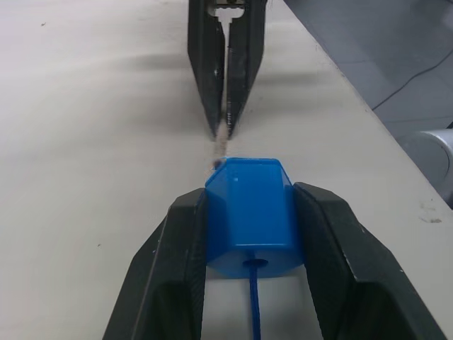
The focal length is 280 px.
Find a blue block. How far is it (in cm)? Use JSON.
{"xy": [252, 227], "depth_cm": 8.1}
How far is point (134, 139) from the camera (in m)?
0.136
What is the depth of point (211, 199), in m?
0.094
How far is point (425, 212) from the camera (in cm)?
10.7
